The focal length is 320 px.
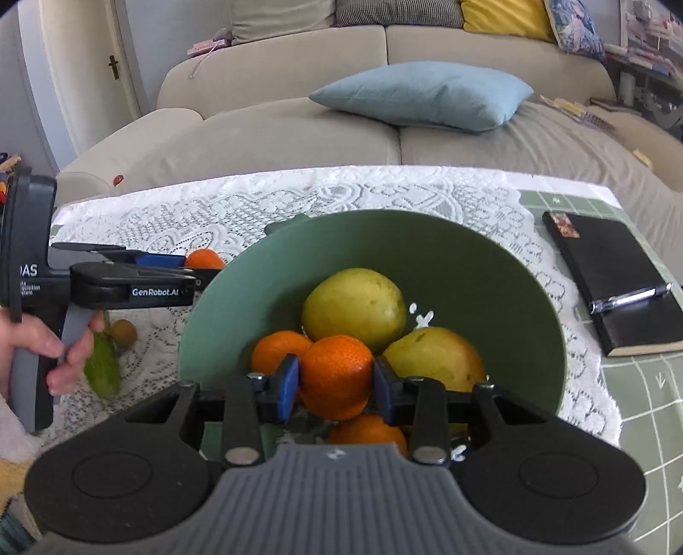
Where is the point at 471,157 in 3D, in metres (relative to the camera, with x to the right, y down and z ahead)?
(0.237, -0.229, 0.495)

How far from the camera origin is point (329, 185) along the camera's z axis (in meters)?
0.432

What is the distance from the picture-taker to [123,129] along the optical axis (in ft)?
2.791

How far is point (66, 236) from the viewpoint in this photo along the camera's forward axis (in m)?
0.480

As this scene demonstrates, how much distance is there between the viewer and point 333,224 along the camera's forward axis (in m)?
0.217

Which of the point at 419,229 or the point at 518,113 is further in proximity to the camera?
the point at 518,113

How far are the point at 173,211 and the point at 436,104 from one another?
0.510 m

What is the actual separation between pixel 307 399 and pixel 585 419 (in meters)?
0.196

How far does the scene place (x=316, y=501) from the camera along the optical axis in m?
0.042

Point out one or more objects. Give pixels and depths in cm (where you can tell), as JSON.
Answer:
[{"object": "pen", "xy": [631, 298]}, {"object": "green fruit", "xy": [103, 367], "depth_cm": 20.8}, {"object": "green bowl", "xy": [427, 256], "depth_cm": 21.2}, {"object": "small brown kiwi", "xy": [125, 331], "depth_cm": 25.0}, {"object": "orange", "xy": [337, 376], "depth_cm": 13.5}]

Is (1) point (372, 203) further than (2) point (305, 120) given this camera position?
No

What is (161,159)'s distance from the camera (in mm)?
671

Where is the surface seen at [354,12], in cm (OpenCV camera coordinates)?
(6.5, -102.5, 86.1)

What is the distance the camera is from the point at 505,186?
1.300 ft

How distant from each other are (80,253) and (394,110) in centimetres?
61.6

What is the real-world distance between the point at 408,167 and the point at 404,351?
14.59 inches

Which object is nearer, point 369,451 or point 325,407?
point 369,451

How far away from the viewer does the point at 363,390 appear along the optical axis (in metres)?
0.138
